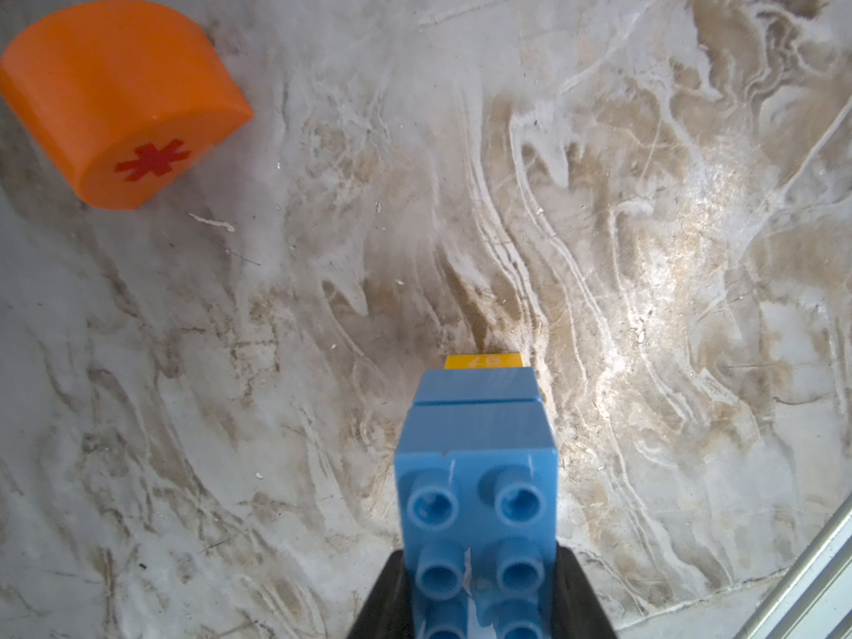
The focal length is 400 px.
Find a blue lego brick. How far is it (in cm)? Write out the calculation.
Position in the image: (475, 454)
Opposite edges: (402, 526), (555, 526)
Span in pixels = 555 - 402 = 153 px
Actual span: about 3.0 cm
Depth = focal length * actual span / span in pixels = 400 * 3.0 / 153 = 7.8 cm
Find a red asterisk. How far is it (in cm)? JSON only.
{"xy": [154, 159], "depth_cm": 13.7}
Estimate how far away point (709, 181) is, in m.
0.15
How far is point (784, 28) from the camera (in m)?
0.14
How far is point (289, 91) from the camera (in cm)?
14.6
